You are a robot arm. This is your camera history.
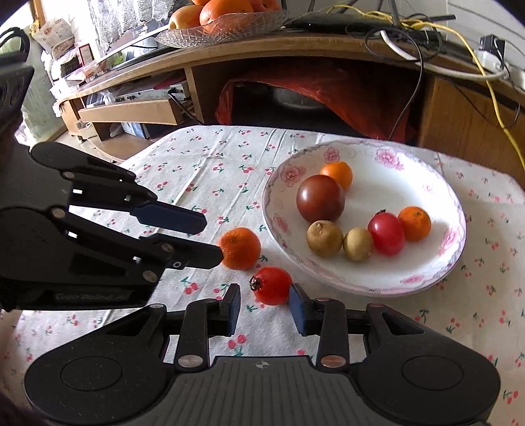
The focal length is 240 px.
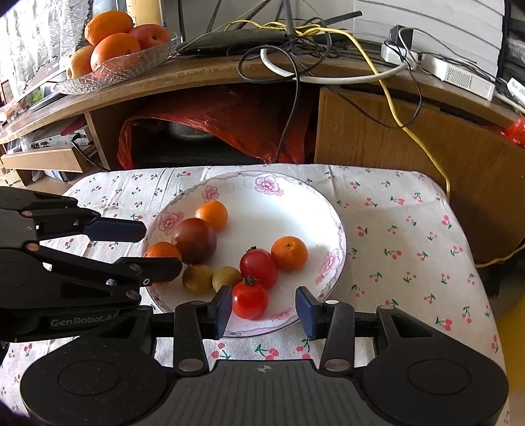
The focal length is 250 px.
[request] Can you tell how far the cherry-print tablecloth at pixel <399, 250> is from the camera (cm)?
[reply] about 22.3 centimeters
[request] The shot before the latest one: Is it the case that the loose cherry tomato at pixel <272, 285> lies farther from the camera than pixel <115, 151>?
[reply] no
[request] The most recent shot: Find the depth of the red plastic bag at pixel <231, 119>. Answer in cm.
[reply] about 38.3 centimeters
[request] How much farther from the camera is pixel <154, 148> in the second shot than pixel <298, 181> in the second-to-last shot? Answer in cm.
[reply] 20.8 centimeters
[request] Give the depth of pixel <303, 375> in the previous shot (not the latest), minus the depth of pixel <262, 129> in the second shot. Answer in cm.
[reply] -36.9 centimeters
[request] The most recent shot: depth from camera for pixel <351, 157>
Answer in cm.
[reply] about 32.1 centimeters
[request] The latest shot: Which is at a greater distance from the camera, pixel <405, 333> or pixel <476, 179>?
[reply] pixel <476, 179>
